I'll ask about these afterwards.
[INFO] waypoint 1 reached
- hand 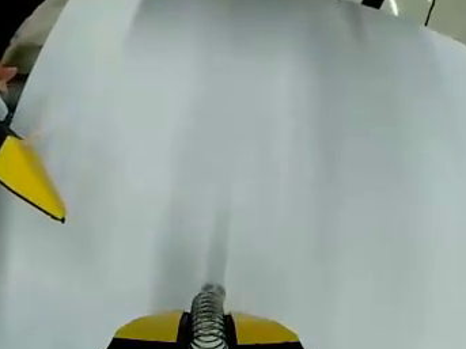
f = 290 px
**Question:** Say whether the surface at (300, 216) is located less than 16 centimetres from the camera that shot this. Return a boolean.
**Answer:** False

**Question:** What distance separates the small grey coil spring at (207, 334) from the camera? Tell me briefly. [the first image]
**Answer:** Estimated at 10.1 centimetres.

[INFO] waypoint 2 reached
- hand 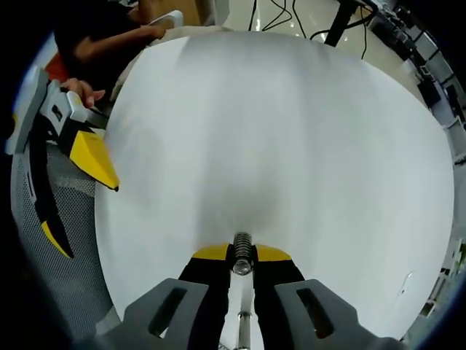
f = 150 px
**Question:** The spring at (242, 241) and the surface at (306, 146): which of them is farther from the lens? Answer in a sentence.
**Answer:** The surface at (306, 146) is deeper.

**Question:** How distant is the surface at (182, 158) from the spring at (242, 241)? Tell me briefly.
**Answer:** Close to 10.1 centimetres.

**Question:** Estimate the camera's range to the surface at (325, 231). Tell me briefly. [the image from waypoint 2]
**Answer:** About 13.7 centimetres.

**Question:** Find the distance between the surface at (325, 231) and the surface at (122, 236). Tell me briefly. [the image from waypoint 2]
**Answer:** Somewhere around 24.0 centimetres.

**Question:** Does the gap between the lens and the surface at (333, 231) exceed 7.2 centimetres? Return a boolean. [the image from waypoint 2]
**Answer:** True

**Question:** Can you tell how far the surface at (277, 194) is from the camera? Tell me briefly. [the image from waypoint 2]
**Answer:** Maybe 14.4 centimetres.

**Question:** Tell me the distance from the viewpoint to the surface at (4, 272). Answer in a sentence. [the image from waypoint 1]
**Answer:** It's roughly 17.9 centimetres from the lens.

